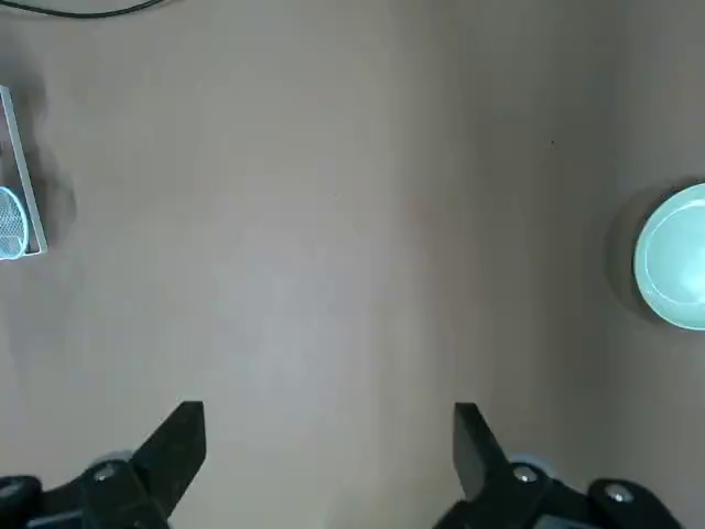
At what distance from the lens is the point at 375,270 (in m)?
0.598

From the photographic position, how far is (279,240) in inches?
23.41

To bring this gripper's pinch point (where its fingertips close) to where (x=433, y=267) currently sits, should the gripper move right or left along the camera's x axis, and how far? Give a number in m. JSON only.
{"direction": "right", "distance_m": 0.118}

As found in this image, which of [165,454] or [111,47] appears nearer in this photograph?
[165,454]

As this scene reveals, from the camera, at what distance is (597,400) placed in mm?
618

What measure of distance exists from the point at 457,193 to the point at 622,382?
1.203ft

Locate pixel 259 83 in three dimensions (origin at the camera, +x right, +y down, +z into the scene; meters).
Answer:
(-0.127, -0.250, 0.567)

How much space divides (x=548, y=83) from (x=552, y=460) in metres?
0.536

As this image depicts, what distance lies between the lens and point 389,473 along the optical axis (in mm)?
638

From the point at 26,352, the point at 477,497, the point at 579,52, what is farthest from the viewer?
the point at 26,352

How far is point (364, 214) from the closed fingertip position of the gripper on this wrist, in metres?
0.451

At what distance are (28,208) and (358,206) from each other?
45.5cm

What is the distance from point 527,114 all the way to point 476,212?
14.5cm

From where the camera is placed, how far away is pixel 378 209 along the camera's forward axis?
1.925 ft

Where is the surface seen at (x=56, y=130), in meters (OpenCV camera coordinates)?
(-0.408, -0.192, 0.580)

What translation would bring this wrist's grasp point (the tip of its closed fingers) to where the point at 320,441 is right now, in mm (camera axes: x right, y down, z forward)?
(-43, 203, 477)

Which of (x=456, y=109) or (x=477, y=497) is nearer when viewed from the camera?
(x=477, y=497)

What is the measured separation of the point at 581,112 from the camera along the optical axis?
22.28 inches

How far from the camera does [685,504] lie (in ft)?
2.085

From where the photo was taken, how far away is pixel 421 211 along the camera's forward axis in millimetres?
586

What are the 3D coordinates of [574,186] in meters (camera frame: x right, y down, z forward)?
(0.300, -0.114, 0.579)

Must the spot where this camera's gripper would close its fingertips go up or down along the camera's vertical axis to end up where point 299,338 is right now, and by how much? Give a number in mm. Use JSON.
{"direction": "down", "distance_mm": 47}

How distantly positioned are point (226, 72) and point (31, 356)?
0.499 m

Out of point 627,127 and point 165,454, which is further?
point 627,127

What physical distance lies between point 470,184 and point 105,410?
625mm

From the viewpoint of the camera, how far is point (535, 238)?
0.589m

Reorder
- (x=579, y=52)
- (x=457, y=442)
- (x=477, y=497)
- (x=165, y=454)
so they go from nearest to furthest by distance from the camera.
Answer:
(x=477, y=497)
(x=165, y=454)
(x=457, y=442)
(x=579, y=52)
